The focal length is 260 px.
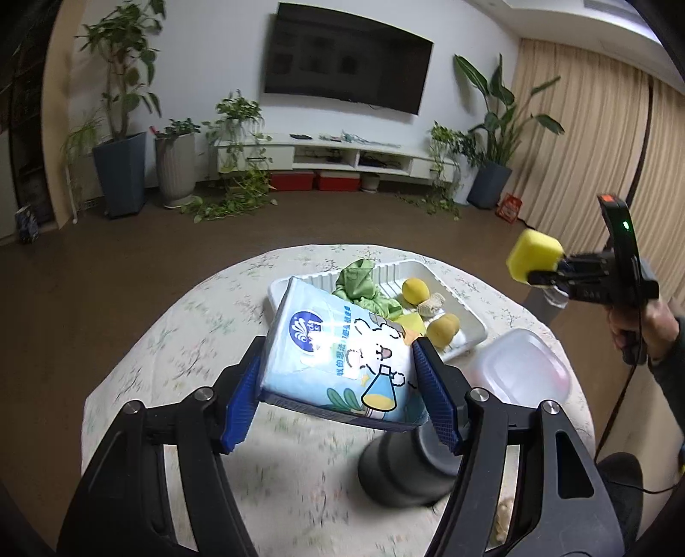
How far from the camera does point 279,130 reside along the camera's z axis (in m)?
1.76

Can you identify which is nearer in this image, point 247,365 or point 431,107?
point 247,365

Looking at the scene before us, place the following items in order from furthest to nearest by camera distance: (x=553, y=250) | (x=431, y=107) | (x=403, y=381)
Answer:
(x=431, y=107) → (x=553, y=250) → (x=403, y=381)

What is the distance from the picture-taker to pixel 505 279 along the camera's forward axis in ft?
4.76

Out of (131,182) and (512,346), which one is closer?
(512,346)

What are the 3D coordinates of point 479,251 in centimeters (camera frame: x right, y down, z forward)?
(98.5, -15.8, 168.4)

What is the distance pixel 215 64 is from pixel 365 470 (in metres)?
2.13

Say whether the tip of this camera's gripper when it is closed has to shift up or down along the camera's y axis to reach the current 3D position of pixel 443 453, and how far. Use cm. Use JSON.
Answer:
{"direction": "down", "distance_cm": 7.4}

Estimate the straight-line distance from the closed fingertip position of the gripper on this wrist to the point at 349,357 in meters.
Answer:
0.03

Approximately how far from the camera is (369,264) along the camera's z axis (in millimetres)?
315

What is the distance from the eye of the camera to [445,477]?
0.11 m

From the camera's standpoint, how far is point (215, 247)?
123.4cm

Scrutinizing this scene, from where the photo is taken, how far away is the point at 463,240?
1.77 meters

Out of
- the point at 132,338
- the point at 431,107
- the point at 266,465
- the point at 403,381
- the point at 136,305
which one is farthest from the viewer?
the point at 431,107

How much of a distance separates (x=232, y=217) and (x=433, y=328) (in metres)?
1.45

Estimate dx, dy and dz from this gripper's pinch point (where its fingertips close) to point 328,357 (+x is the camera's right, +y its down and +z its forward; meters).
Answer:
(-0.004, -0.003, -0.035)

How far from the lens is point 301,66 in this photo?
146.6 centimetres

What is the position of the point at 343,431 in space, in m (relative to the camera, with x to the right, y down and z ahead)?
(0.003, 0.159, 0.233)

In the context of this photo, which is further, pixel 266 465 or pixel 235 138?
pixel 235 138

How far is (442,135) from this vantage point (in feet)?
6.48

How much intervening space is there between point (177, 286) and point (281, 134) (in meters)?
1.35

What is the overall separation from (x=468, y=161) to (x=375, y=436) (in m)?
2.60

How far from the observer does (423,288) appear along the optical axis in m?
0.39

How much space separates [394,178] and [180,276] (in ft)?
6.16

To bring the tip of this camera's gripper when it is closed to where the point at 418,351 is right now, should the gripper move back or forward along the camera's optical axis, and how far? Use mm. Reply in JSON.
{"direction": "back", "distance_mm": 24}

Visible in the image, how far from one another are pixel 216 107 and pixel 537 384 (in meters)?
1.95

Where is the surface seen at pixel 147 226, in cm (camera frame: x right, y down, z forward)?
(-118.2, -28.9, 128.8)
